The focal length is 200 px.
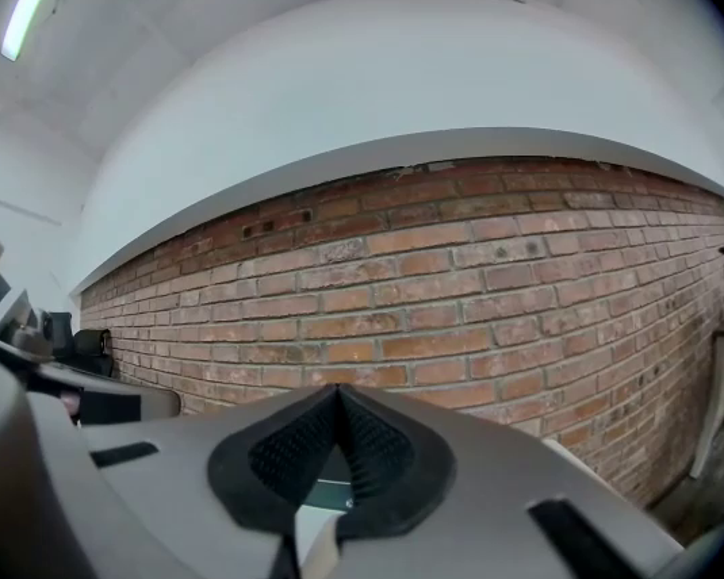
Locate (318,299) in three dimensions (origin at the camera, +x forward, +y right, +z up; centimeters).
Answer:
(47.2, -10.1, -2.4)

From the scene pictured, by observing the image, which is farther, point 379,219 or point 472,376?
point 379,219

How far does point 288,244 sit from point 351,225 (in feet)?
0.564

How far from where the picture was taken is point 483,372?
15.44 inches

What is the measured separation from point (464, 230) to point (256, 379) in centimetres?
63.1

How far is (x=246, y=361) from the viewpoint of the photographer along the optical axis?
18.91 inches

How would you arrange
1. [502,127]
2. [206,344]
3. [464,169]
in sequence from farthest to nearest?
[206,344]
[464,169]
[502,127]

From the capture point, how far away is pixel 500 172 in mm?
441

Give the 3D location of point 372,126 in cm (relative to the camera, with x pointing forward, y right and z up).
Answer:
(33.6, 2.8, 31.7)

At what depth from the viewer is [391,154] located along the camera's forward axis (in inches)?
15.63

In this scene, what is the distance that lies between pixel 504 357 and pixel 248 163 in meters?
0.700

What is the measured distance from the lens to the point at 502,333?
1.303ft

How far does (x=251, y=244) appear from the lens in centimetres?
53.0

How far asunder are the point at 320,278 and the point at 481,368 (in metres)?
0.413

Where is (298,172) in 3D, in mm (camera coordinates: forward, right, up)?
(412, -141, 269)

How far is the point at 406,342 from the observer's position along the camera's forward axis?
42.7 cm

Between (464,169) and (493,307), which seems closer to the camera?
(493,307)

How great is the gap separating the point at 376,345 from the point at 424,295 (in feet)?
0.485

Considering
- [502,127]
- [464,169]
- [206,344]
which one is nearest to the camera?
[502,127]

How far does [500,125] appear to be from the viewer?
31.2 cm

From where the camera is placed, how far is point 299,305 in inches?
18.80

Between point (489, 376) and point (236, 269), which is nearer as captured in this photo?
point (489, 376)

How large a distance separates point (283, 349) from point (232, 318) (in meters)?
0.190
